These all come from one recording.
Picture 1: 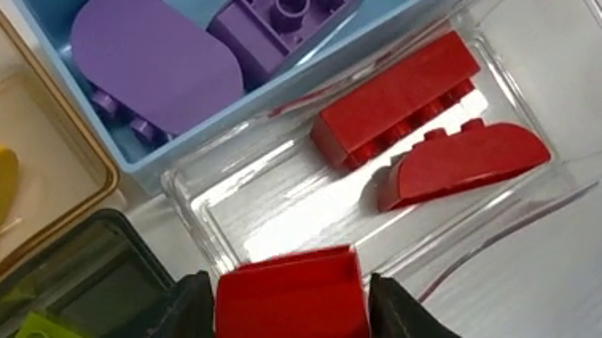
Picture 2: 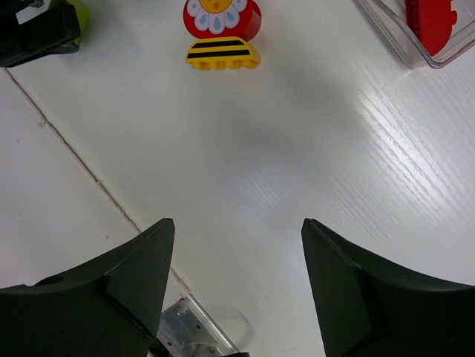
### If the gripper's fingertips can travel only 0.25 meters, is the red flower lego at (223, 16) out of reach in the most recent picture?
No

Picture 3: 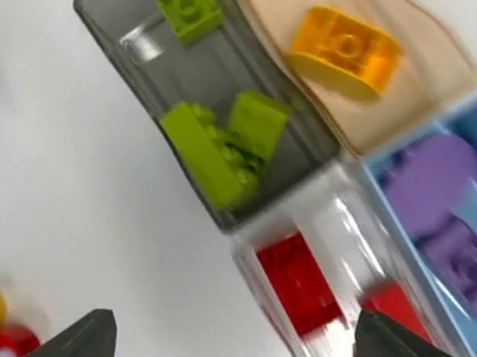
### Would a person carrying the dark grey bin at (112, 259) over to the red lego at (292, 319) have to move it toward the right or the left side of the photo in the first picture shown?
right

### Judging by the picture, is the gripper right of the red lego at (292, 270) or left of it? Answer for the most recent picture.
left

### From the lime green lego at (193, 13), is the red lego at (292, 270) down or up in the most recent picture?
down

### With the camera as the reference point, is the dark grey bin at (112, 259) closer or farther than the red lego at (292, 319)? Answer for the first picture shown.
farther

